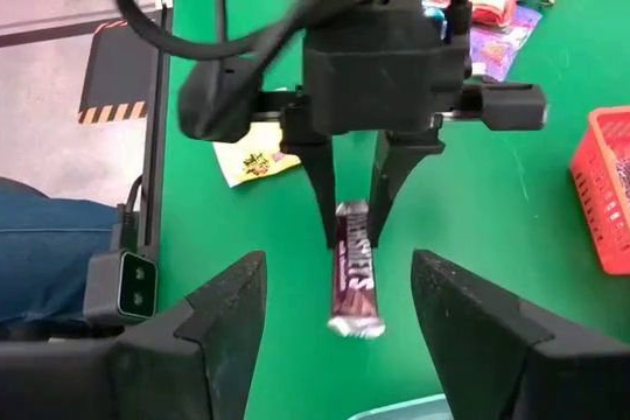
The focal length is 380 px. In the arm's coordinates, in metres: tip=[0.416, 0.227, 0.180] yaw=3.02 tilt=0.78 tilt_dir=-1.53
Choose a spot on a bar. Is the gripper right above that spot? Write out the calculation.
Bar: at (352, 280)
Going straight down, the gripper lands at: (353, 322)
Offset right in the picture ≈ 0.000 m
Offset up in the picture ≈ 0.024 m
Picture right, in the arm's axes = (cos(yaw), sin(yaw)) = (cos(3.02), sin(3.02)) = (-0.993, 0.121)
Picture up, in the arm's axes = (-sin(yaw), cos(yaw)) = (-0.121, -0.993)
Move = offset right × picture right + offset up × picture up = 0.000 × (-0.993, 0.121) + 0.024 × (-0.121, -0.993) = (-0.003, -0.024) m
Goal = tip + move = (0.416, 0.227) + (-0.003, -0.024) = (0.413, 0.203) m
Length of the move = √((-0.003)² + (-0.024)²) = 0.024 m
Lined up (within 0.02 m)? 0.024 ≥ 0.02, so no
